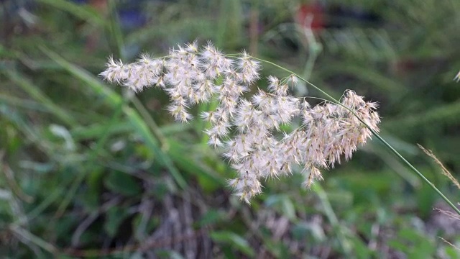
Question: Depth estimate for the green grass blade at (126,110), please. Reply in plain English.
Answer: Depth: 69.2 centimetres.

